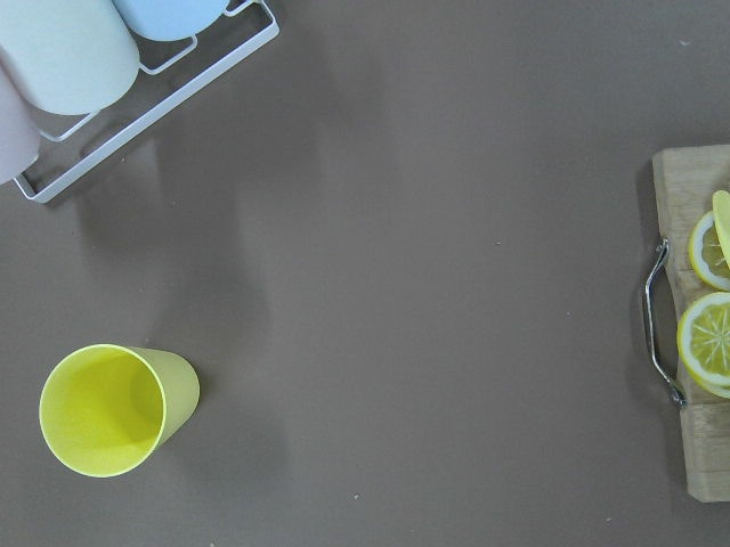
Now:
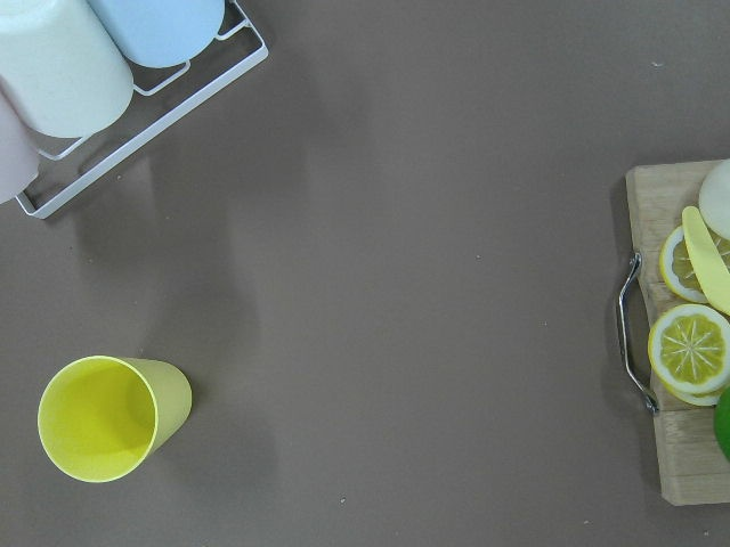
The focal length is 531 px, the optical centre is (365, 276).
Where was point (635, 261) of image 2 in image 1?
[663, 248]
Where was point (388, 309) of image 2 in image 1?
[404, 298]
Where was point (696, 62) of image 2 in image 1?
[725, 41]
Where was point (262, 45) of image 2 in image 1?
[273, 21]
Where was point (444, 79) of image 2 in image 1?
[462, 58]
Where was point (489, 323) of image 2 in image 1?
[510, 312]
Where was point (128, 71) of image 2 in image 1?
[133, 44]
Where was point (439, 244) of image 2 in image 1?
[457, 230]
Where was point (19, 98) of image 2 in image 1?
[19, 71]
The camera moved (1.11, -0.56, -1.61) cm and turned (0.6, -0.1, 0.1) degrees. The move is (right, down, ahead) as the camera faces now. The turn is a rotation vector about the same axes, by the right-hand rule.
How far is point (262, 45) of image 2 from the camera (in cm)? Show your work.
Same point in image 1: (273, 21)
Lens distortion: small
Without the rotation = (273, 21) rotated by (-0.6, 0.1, -0.1) degrees = (274, 28)
Parallax in y = 28 − 45 = -17 px
Pixels from centre = 28 − 276 = -248 px
Depth = (focal length × move down − pixels from centre × move ahead) ÷ parallax = (531 × (-0.56) − (-248) × (-1.61)) ÷ (-17) = (-297.36 − 399.28) ÷ (-17) = -696.64 ÷ (-17) = 41.0 cm
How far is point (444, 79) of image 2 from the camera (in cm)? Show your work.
Same point in image 1: (462, 58)
Lens distortion: small
Without the rotation = (462, 58) rotated by (-0.6, 0.1, -0.1) degrees = (462, 64)
Parallax in x = 462 − 444 = 18 px
Pixels from centre = 462 − 365 = 97 px
Depth = (focal length × move right − pixels from centre × move ahead) ÷ parallax = (531 × 1.11 − 97 × (-1.61)) ÷ 18 = (589.41 − (-156.17)) ÷ 18 = 745.58 ÷ 18 = 41.4 cm
